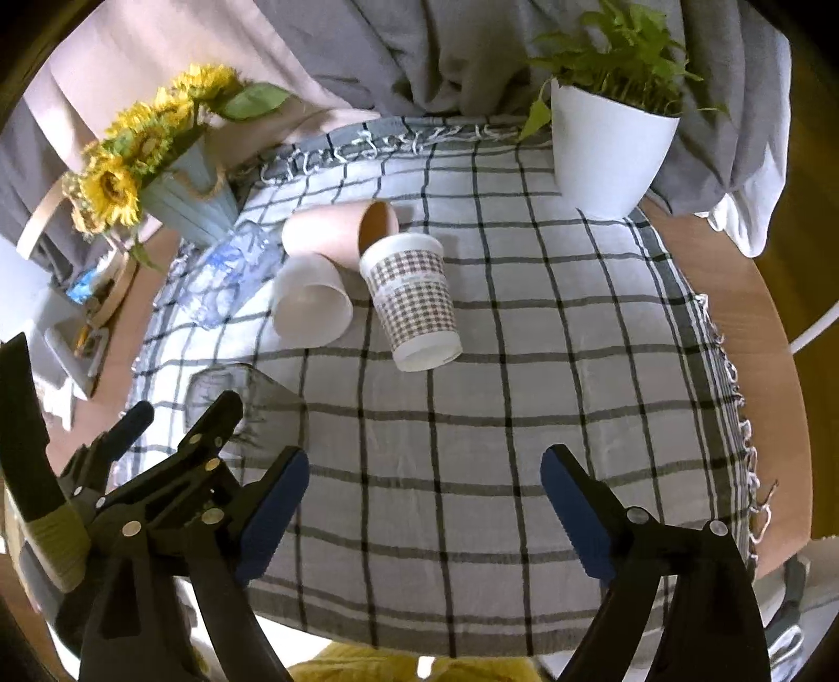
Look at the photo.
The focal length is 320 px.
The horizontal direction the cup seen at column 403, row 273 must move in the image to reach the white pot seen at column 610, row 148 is right.
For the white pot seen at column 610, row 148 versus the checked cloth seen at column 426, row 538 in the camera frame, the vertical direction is up.
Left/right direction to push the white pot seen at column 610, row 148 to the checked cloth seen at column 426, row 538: left.
